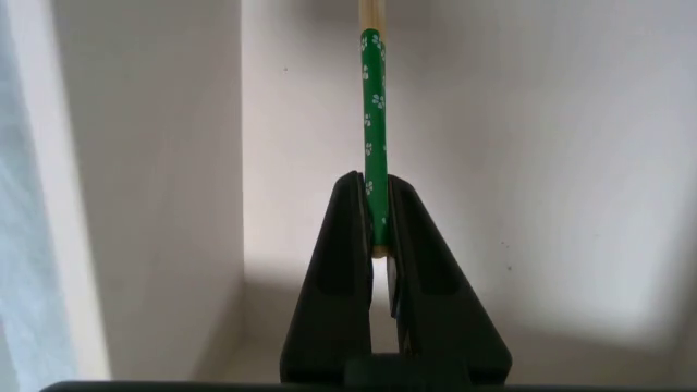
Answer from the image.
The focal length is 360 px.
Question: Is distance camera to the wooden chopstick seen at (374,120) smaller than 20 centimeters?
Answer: yes

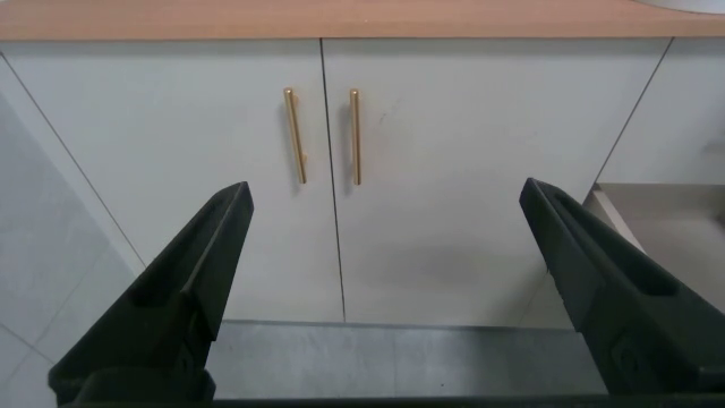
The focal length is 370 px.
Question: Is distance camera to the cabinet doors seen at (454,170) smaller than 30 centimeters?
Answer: no

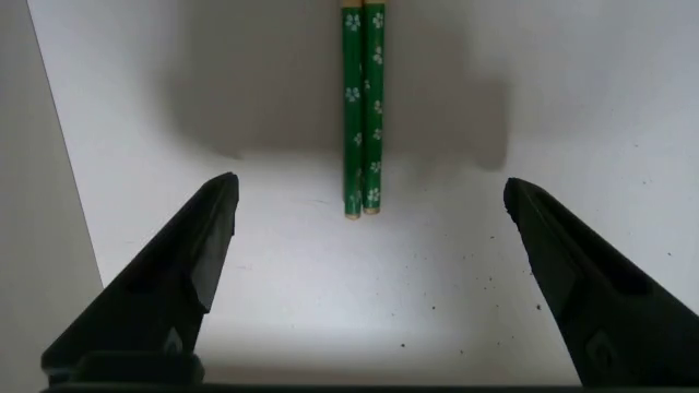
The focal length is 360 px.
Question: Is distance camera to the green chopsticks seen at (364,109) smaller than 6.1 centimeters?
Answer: no

